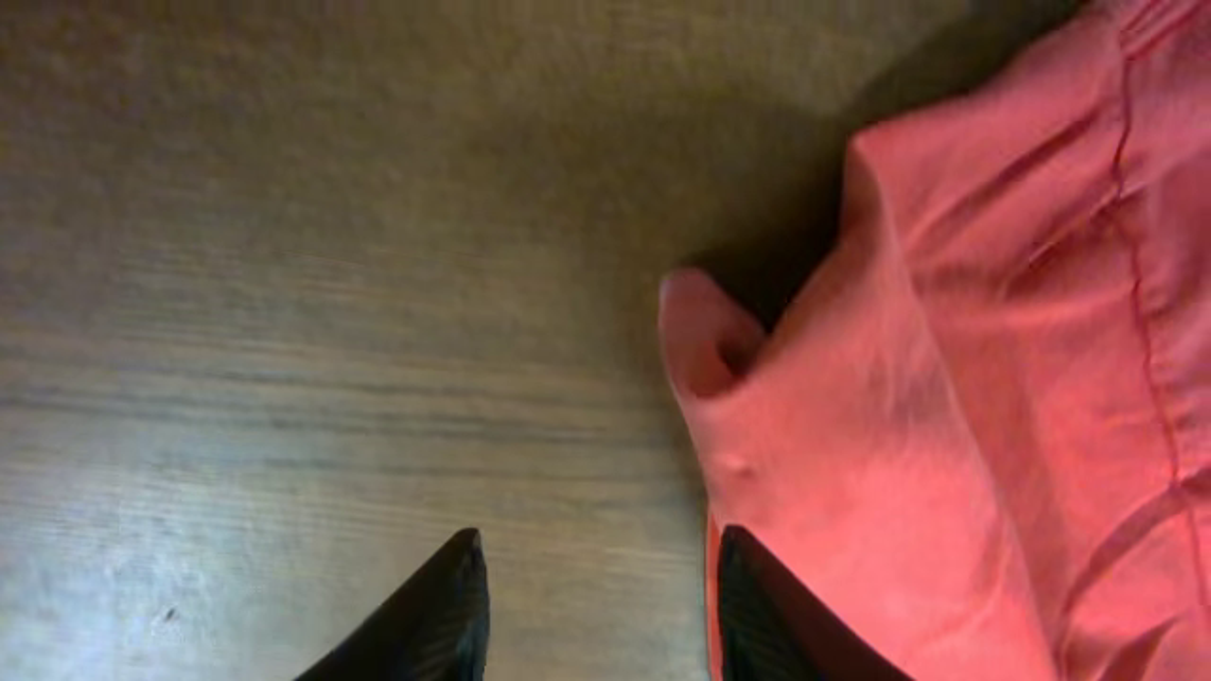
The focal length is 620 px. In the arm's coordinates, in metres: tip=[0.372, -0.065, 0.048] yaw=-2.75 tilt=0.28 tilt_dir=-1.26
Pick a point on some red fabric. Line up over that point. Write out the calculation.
Red fabric: pixel (952, 436)
Where the gripper would land: (597, 436)
Offset right in the picture ≈ 0.083 m
Offset up in the picture ≈ 0.004 m
Picture right, in the arm's axes = (cos(yaw), sin(yaw)) = (cos(-2.75), sin(-2.75)) = (-0.924, -0.382)
Picture up, in the arm's axes = (-sin(yaw), cos(yaw)) = (0.382, -0.924)
Move = offset right × picture right + offset up × picture up = 0.083 × (-0.924, -0.382) + 0.004 × (0.382, -0.924) = (-0.075, -0.035) m
Goal = tip + move = (0.372, -0.065) + (-0.075, -0.035) = (0.297, -0.100) m
Distance to move = √((-0.075)² + (-0.035)²) = 0.083 m
Lined up already (within 0.02 m)? 0.083 ≥ 0.02, so no
